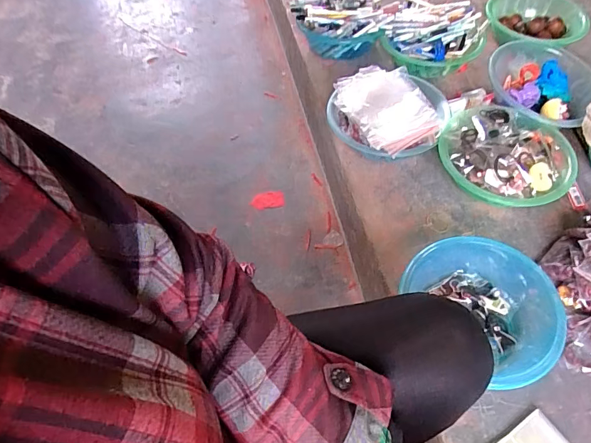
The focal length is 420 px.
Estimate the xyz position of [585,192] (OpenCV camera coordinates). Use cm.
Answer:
(53.8, -5.5, 75.0)

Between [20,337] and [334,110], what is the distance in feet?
2.38

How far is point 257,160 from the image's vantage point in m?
1.12

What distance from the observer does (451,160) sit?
750 mm

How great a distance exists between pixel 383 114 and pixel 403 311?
46.6cm

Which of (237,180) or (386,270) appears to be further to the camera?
(237,180)

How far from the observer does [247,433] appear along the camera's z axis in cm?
30.9

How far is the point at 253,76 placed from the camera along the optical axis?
4.308 feet

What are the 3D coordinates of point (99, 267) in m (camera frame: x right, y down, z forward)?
(-0.090, 0.022, 0.198)

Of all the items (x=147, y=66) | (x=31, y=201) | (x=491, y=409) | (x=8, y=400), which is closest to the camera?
(x=8, y=400)

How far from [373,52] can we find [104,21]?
45.80 inches

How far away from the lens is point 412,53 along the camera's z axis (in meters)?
0.91

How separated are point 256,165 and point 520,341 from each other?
0.74m

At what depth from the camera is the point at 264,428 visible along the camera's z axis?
30.8 cm

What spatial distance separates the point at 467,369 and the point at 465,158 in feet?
1.54

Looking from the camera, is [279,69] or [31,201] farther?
[279,69]

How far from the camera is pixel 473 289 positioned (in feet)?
2.07

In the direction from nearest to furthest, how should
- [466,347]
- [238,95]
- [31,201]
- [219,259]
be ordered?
[31,201], [219,259], [466,347], [238,95]

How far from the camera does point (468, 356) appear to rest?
0.36 metres

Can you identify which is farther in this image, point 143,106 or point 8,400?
point 143,106

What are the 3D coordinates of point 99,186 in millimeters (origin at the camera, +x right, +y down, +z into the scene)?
(-108, -19, 238)

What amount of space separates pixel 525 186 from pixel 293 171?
570 mm

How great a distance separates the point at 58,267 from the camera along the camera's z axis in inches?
7.30
